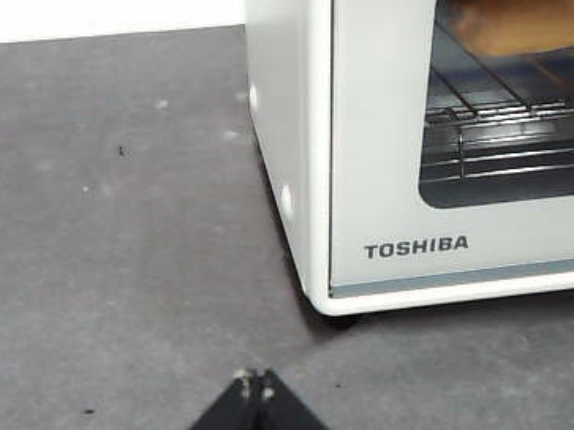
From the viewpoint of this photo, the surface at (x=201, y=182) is 43.3 centimeters away.
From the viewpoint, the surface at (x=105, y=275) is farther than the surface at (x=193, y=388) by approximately 6.6 centimeters.
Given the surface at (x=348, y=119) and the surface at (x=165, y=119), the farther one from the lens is the surface at (x=165, y=119).
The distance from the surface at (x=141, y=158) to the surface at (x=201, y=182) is 5.4 centimeters.
